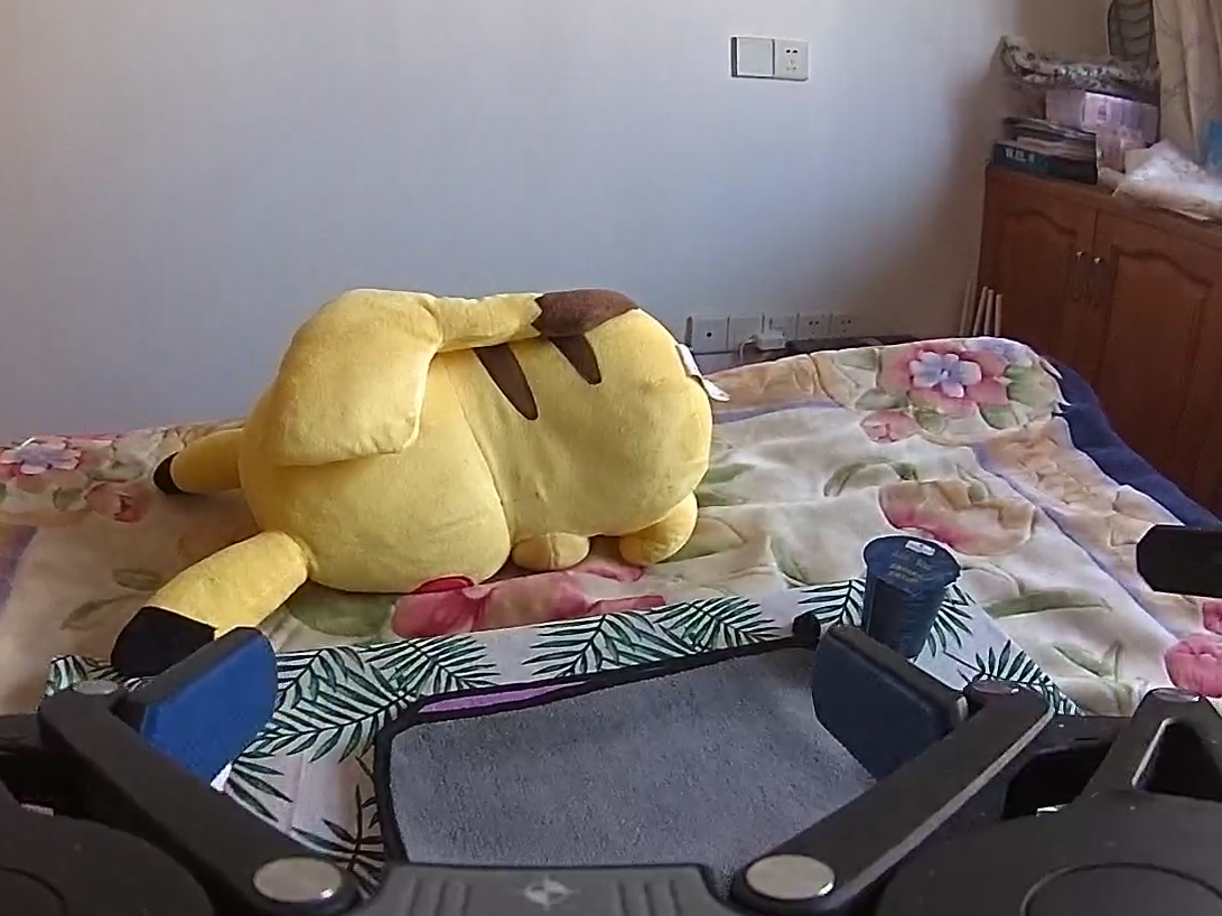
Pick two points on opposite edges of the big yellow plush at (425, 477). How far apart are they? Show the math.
Actual span ≈ 23.2 cm
Opposite edges: (394, 291), (444, 589)
Span in the image = √((444 - 394)² + (589 - 291)²) = 302 px
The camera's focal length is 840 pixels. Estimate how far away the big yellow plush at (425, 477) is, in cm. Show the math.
Distance = focal length × actual span / span in the image = 840 × 23.2 / 302 = 64.5 cm
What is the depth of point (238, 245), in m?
1.503
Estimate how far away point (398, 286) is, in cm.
160.1
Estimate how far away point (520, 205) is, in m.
1.576
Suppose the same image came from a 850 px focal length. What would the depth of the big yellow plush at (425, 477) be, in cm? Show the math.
Distance = focal length × actual span / span in the image = 850 × 23.2 / 302 = 65.3 cm
